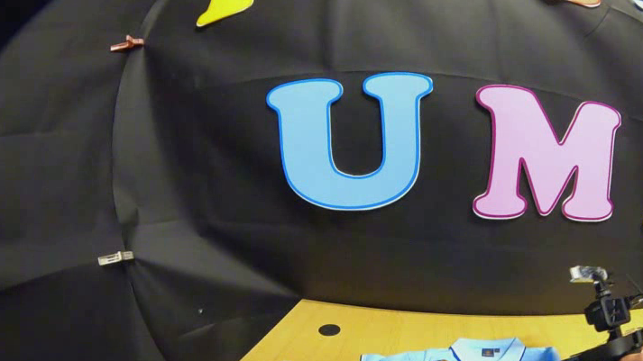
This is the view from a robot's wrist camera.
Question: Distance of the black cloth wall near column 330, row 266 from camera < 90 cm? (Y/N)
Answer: Y.

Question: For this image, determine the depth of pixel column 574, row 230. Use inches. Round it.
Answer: 17

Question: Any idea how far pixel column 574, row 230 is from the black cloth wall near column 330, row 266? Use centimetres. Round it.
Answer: 59

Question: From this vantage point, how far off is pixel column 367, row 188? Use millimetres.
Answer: 566

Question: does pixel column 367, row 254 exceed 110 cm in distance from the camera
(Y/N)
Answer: N.

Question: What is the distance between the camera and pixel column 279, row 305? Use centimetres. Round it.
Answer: 73

